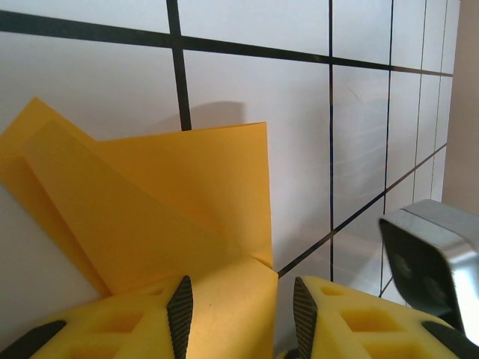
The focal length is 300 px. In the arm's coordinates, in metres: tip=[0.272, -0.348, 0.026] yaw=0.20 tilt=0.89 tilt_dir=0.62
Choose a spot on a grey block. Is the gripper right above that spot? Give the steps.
Grey block: pixel (430, 255)
Going straight down, the gripper lands at: (213, 276)
Error right in the image ~ 0.047 m
Error up in the image ~ 0.008 m
Image right, in the arm's axes = (cos(yaw), sin(yaw)) = (cos(0.20), sin(0.20)) = (0.980, 0.199)
Image up, in the arm's axes = (-sin(yaw), cos(yaw)) = (-0.199, 0.980)
Move = error right * image right + error up * image up = 0.047 * (0.980, 0.199) + 0.008 * (-0.199, 0.980) = (0.044, 0.017) m
Goal = tip + move = (0.272, -0.348) + (0.044, 0.017) = (0.316, -0.331) m
Distance to move = sqrt(0.044**2 + 0.017**2) = 0.047 m
Lined up (within 0.02 m)? 0.047 >= 0.02, so no
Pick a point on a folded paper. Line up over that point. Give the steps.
Folded paper: pixel (165, 202)
Going straight down, the gripper lands at: (213, 276)
Error right in the image ~ -0.017 m
Error up in the image ~ 0.028 m
Image right, in the arm's axes = (cos(yaw), sin(yaw)) = (cos(0.20), sin(0.20)) = (0.980, 0.199)
Image up, in the arm's axes = (-sin(yaw), cos(yaw)) = (-0.199, 0.980)
Move = error right * image right + error up * image up = -0.017 * (0.980, 0.199) + 0.028 * (-0.199, 0.980) = (-0.022, 0.024) m
Goal = tip + move = (0.272, -0.348) + (-0.022, 0.024) = (0.250, -0.324) m
Distance to move = sqrt((-0.022)**2 + 0.024**2) = 0.033 m
Lined up to begin with (within 0.02 m)? 0.033 >= 0.02, so no
